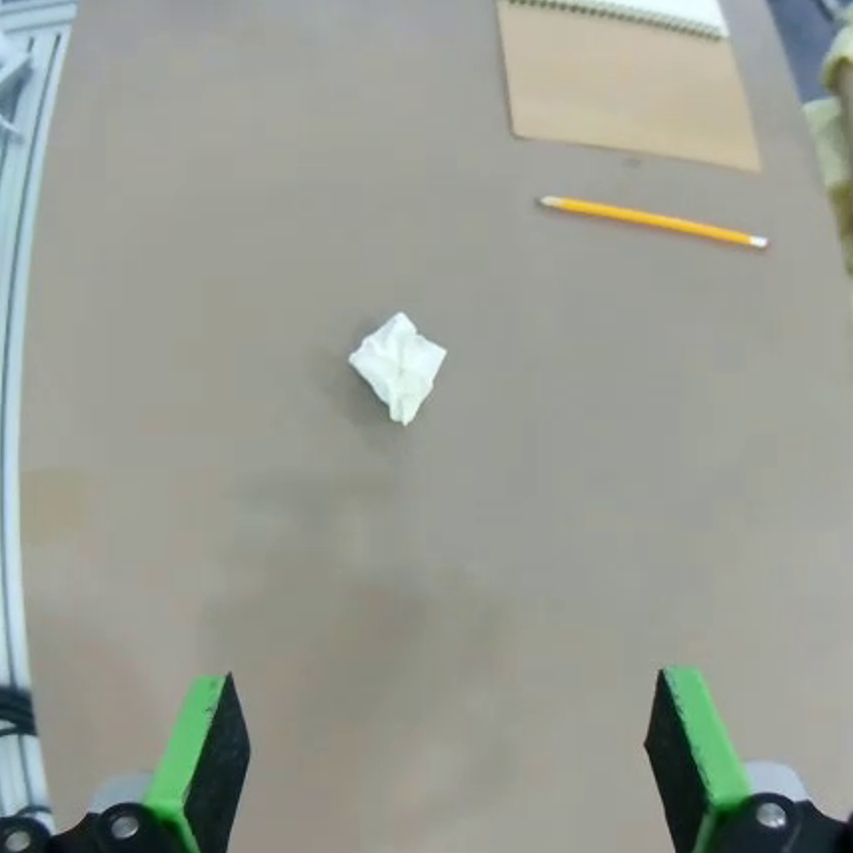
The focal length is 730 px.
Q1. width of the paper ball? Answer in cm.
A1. 4.8 centimeters.

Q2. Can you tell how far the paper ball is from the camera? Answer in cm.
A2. 40.7 centimeters.

